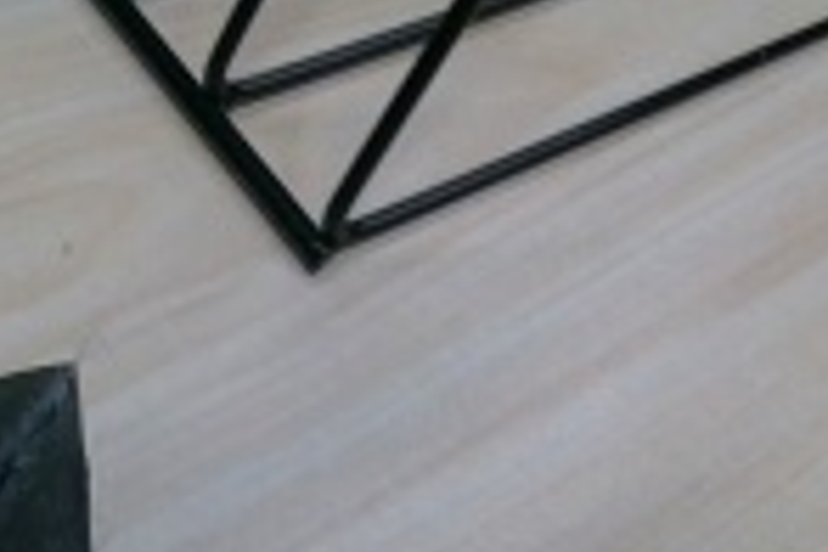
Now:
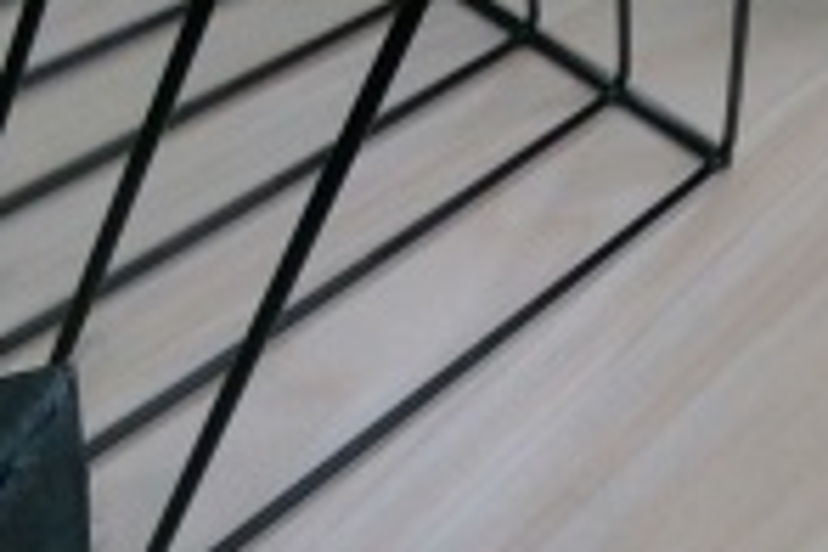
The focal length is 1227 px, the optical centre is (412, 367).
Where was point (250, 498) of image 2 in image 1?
[475, 150]
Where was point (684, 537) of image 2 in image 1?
out of view
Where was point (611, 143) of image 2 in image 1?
out of view
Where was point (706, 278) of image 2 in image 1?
out of view
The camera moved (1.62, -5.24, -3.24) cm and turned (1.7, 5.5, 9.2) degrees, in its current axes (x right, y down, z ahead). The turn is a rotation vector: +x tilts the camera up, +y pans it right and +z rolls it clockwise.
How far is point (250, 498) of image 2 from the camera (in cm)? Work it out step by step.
Match in image 1: (475, 150)
Lens distortion: small
With the camera's turn undone = (475, 150) rotated by (-1.7, -5.5, -9.2) degrees = (325, 189)
Parallax in y = 189 - 498 = -309 px
Pixels from centre = 189 - 367 = -178 px
Depth = (focal length · move down - pixels from centre · move ahead) / parallax = (1227 · (-5.24) - (-178) · (-3.24)) / (-309) = (-6429.48 - 576.72) / (-309) = -7006.2 / (-309) = 22.7 cm
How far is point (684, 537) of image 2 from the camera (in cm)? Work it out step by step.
Match in image 1: out of view, so can't triangulate
Estimated depth ≈ 23.9 cm
